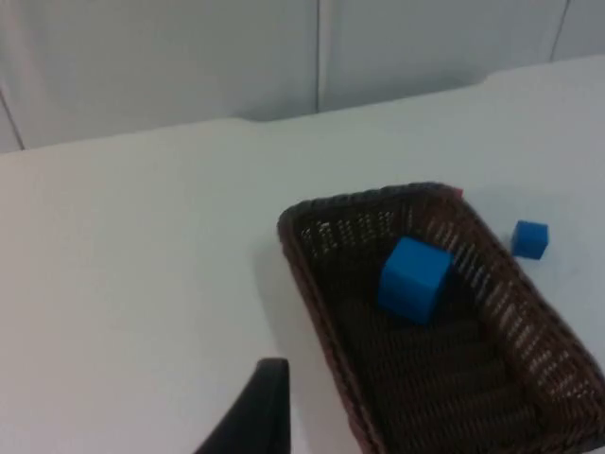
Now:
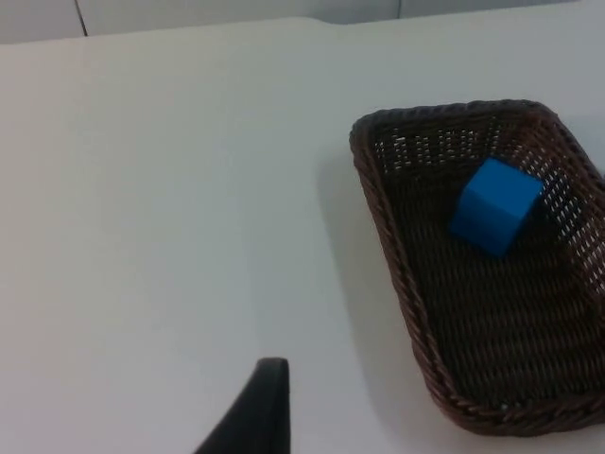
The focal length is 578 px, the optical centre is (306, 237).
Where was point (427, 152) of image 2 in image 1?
[351, 234]
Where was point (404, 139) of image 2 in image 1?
[328, 224]
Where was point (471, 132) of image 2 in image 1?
[387, 213]
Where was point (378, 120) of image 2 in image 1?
[302, 210]
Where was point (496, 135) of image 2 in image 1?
[410, 214]
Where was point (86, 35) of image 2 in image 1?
[23, 148]
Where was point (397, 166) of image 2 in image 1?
[325, 249]
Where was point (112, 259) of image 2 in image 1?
[57, 367]
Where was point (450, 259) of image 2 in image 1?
[380, 332]
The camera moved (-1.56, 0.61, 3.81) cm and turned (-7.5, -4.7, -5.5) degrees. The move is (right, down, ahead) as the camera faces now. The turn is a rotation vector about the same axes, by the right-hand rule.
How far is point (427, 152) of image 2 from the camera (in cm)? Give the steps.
In image 1: (351, 234)
Lens distortion: small
Corrected for the turn = (351, 234) rotated by (7.5, 4.7, 5.5) degrees = (403, 164)
Parallax in x = 403 - 427 = -24 px
Pixels from centre = 403 - 306 = 97 px
Depth = (focal length × move right - pixels from centre × move ahead) / parallax = (578 × (-1.56) - 97 × 3.81) / (-24) = (-901.68 - 369.57) / (-24) = -1271.25 / (-24) = 53.0 cm
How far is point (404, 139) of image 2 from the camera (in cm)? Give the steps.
In image 1: (328, 224)
Lens distortion: small
Corrected for the turn = (328, 224) rotated by (7.5, 4.7, 5.5) degrees = (381, 152)
Parallax in x = 381 - 404 = -23 px
Pixels from centre = 381 - 306 = 75 px
Depth = (focal length × move right - pixels from centre × move ahead) / parallax = (578 × (-1.56) - 75 × 3.81) / (-23) = (-901.68 - 285.75) / (-23) = -1187.43 / (-23) = 51.6 cm
